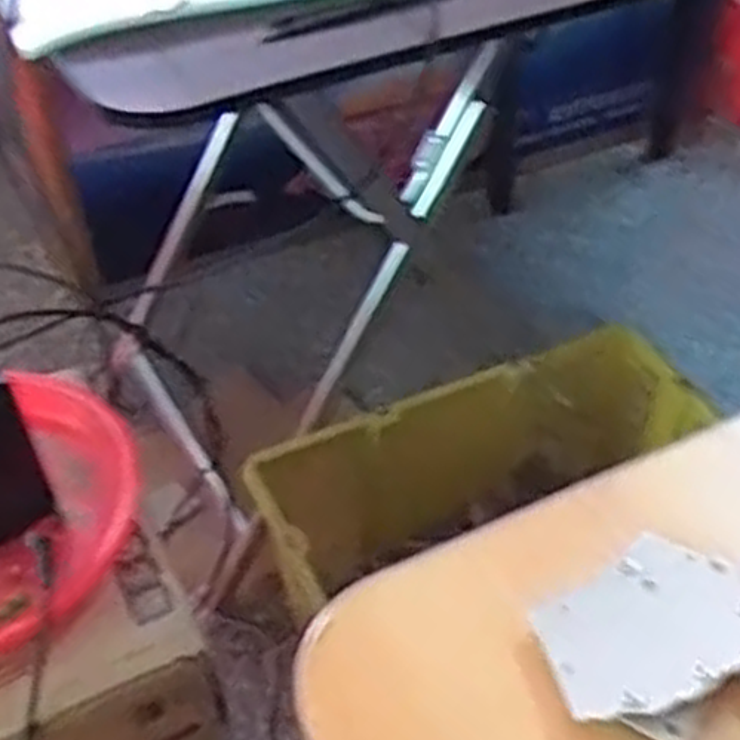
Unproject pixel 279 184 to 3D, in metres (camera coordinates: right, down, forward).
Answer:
(-0.128, -0.264, 1.597)

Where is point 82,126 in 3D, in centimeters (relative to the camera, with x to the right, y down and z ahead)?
(-37.4, -31.8, 148.5)

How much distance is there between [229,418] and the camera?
1.515m

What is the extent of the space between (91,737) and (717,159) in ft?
5.040

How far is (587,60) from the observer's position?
1.745 metres

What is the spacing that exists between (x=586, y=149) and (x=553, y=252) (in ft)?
0.642

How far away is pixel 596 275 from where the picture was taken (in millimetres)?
1812

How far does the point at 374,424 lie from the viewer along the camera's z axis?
1154 mm

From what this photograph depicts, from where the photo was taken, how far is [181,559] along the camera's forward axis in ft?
4.389

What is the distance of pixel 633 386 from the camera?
3.985 feet

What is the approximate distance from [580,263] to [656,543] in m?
1.401

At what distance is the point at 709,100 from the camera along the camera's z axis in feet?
6.240

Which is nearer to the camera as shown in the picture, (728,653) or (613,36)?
(728,653)

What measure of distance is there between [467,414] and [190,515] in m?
0.375

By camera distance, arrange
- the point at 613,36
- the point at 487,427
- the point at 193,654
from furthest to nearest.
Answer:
the point at 613,36, the point at 487,427, the point at 193,654

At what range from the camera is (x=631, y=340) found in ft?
3.964

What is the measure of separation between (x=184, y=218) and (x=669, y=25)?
2.896 ft

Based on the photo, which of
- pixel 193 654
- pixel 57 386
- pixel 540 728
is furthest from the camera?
pixel 57 386

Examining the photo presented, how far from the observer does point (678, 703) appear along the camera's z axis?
0.406 metres

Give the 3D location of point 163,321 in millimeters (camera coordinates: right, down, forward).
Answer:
(-271, -65, 1503)

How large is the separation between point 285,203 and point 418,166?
0.592 metres

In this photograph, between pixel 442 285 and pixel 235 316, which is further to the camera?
pixel 442 285

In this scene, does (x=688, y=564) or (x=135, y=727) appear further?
(x=135, y=727)
